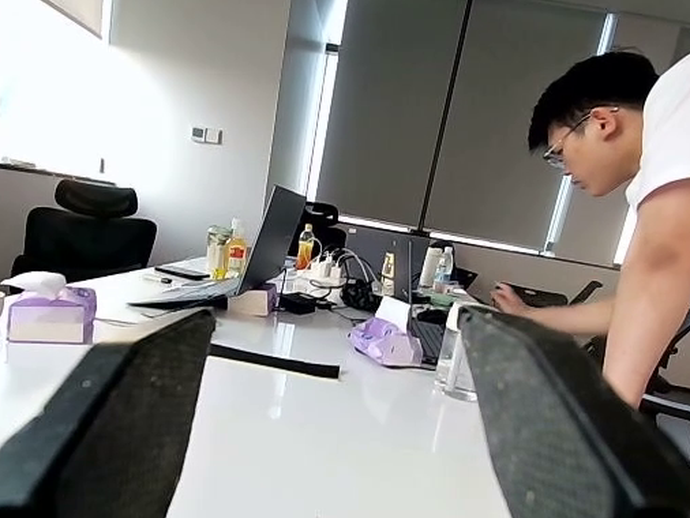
distance camera to the spot at column 213, row 515: 12.5 in.
sensor-to-spot at column 505, row 383 distance: 3.1 in.
the spot at column 213, row 515 to the spot at column 119, row 356 dist: 12.6 in.
the spot at column 393, row 370 camera range: 28.6 in.
the spot at column 672, row 300 camera range: 21.6 in.
estimated depth of the spot at column 119, row 356: 2.7 in.
true distance the spot at column 672, row 300 to the spot at column 636, row 100: 18.2 in.
the spot at column 392, row 372 / the spot at column 393, row 370 distance: 0.7 in.
